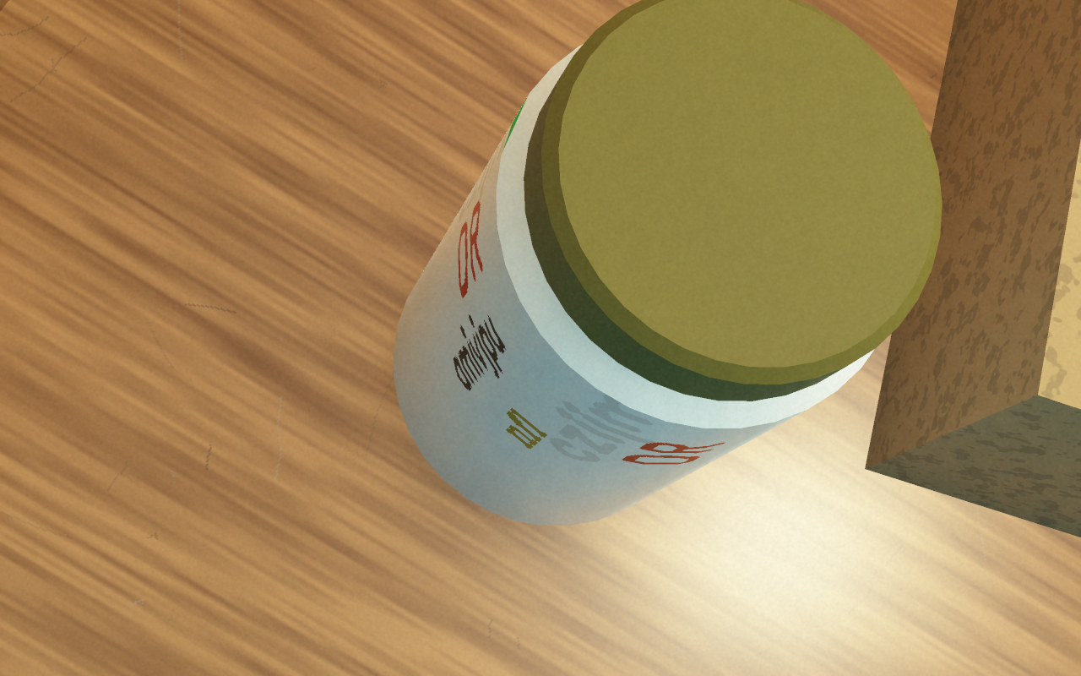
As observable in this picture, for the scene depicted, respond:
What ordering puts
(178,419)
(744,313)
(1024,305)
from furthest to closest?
(178,419) > (1024,305) > (744,313)

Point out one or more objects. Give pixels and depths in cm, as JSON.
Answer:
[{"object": "jar", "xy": [667, 257], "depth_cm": 23.9}]

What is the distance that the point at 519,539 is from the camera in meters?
0.354

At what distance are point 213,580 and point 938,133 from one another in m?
0.193

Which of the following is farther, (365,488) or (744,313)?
(365,488)

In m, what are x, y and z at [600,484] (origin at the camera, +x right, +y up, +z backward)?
(0.011, -0.026, -0.304)

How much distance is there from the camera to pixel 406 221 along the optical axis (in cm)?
36.6

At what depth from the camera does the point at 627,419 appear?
26.0cm

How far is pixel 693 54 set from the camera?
248 mm

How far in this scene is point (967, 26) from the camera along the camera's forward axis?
1.314 ft

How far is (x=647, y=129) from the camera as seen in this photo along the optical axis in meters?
0.244

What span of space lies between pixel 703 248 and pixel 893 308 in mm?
29

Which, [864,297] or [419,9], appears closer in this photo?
[864,297]

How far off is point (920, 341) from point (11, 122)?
0.196m

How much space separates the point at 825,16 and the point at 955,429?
11.1cm

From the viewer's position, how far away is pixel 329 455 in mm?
350

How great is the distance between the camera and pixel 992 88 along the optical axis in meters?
0.373

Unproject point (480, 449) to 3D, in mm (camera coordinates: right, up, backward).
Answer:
(-11, -21, -315)
